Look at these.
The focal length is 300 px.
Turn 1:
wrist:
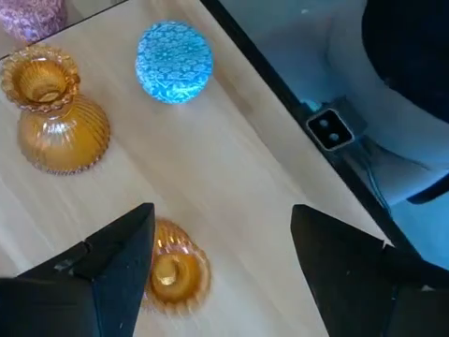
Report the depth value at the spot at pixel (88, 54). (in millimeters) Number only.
260
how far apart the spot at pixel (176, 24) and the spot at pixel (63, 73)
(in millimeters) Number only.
115
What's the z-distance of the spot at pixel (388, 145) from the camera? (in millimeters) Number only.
332
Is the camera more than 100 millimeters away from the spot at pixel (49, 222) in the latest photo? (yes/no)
yes
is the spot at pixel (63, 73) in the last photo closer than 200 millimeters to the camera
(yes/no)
yes
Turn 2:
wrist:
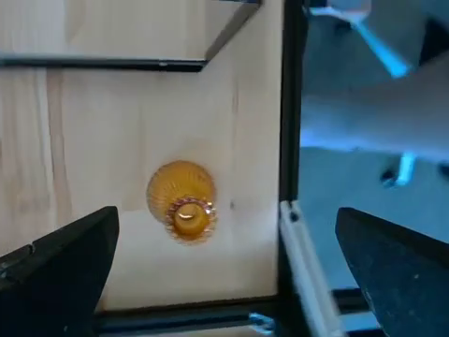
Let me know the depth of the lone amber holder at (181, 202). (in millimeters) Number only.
262
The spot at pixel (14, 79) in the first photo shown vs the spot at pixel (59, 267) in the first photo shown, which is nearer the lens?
spot at pixel (59, 267) in the first photo shown
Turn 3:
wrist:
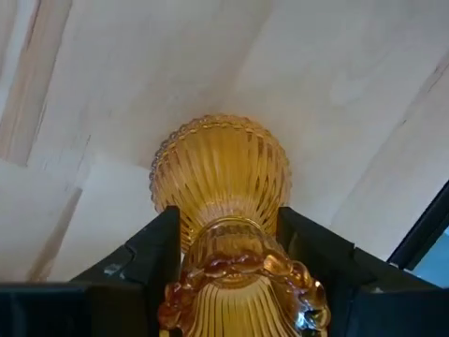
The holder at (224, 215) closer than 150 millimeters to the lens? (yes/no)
yes
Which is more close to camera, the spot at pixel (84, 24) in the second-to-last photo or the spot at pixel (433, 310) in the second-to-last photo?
spot at pixel (433, 310) in the second-to-last photo
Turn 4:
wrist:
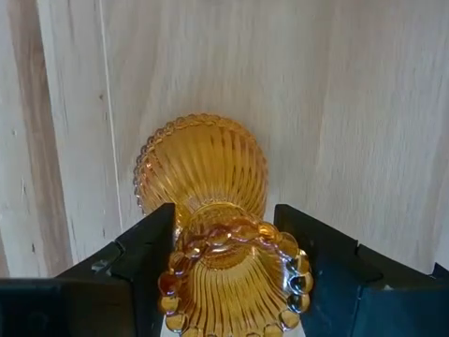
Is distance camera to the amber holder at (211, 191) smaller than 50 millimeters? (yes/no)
no
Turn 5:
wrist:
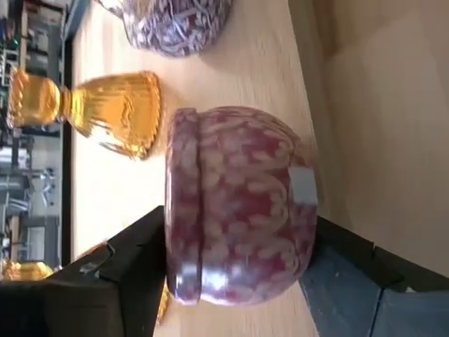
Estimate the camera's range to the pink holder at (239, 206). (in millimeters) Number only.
74
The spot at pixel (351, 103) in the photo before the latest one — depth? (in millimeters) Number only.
169
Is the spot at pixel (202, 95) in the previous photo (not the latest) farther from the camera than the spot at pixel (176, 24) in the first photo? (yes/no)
no
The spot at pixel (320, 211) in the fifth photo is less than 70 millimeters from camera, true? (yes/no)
no
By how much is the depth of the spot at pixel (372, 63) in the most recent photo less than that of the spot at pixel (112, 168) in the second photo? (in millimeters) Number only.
146
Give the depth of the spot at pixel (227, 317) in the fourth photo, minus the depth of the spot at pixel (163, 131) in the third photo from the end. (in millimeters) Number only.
-67
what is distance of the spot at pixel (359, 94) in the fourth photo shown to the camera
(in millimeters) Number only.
169
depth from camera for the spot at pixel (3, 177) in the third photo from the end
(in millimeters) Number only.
133
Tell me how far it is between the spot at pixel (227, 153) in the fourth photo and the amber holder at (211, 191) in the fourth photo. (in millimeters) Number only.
20
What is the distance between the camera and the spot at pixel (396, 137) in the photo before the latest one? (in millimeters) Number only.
180
